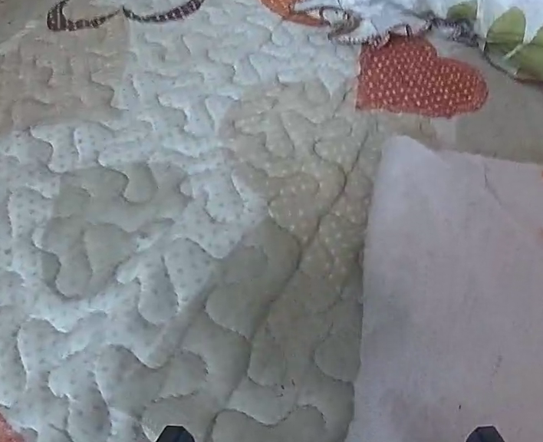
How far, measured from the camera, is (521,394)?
0.475 ft

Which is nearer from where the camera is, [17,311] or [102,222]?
[17,311]

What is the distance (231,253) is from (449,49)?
216mm

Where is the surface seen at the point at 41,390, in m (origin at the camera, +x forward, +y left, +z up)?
(0.136, 0.078, -0.052)

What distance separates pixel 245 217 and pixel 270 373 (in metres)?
0.063

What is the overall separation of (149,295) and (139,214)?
3.8cm

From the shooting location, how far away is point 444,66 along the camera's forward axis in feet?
0.904

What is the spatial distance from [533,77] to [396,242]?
0.199m

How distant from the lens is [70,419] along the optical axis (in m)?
0.130

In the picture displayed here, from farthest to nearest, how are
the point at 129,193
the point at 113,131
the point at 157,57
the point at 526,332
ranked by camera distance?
1. the point at 157,57
2. the point at 113,131
3. the point at 129,193
4. the point at 526,332

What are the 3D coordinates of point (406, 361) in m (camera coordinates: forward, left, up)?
(0.142, -0.043, -0.045)

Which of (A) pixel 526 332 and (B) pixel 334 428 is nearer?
(B) pixel 334 428

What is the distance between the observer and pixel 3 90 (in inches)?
8.84

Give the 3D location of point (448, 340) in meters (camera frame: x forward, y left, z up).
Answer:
(0.150, -0.060, -0.040)

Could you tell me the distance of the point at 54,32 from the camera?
26.1cm

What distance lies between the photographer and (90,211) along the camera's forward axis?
183 millimetres

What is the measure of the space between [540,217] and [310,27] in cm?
17.9

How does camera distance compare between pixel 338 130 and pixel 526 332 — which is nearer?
pixel 526 332

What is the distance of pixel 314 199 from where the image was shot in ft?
0.654

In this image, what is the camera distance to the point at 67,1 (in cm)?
28.8

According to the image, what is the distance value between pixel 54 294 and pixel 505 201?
7.87 inches

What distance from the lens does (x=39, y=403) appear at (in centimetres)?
13.3

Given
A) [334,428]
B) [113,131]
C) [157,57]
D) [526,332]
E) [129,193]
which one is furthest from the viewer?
[157,57]
